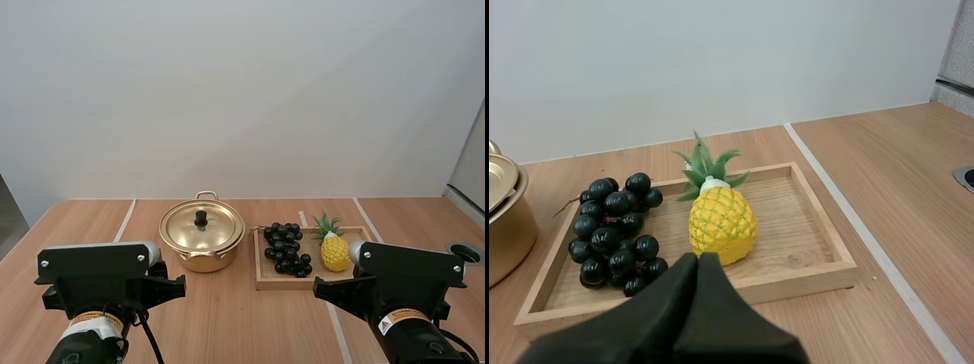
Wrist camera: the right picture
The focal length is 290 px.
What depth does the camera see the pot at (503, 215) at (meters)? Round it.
Around 0.25 meters

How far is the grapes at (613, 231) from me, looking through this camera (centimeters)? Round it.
Around 24 centimeters

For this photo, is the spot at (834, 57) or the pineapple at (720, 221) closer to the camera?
The pineapple at (720, 221)

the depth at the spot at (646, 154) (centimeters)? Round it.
Around 46 centimeters

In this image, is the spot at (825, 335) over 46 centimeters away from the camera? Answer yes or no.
No

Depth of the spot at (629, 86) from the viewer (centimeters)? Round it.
Around 42 centimeters

